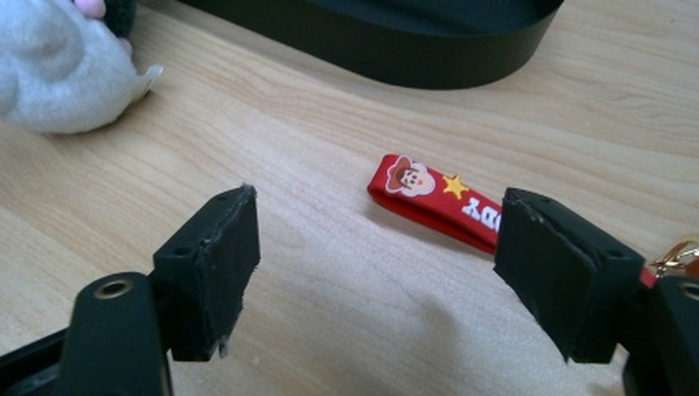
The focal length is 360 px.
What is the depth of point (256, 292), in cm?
12.0
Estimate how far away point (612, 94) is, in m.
0.19
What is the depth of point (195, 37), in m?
0.19
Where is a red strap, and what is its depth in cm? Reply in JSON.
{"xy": [442, 202], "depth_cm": 12.7}
